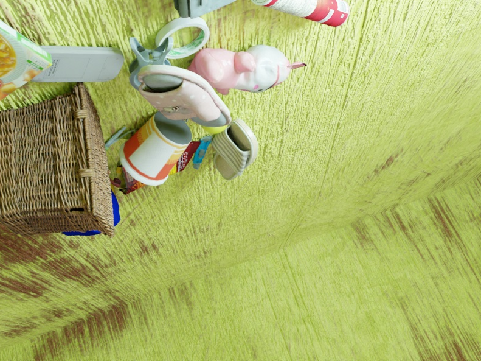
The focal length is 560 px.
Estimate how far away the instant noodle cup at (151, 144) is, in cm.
119.1
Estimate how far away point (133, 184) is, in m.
1.351
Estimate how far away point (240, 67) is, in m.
1.003
